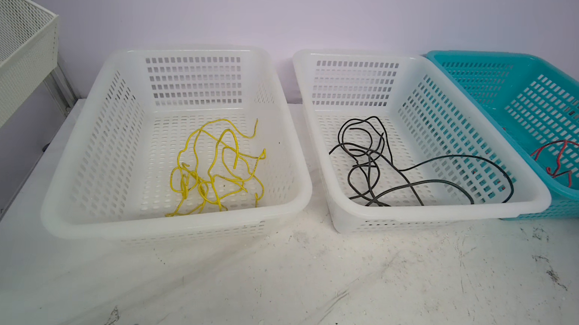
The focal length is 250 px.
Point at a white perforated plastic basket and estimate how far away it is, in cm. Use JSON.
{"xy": [157, 93], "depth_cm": 46.7}
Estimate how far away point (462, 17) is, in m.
0.472
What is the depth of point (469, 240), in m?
0.373
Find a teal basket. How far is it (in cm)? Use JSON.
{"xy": [541, 108], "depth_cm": 50.7}
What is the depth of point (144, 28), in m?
0.458
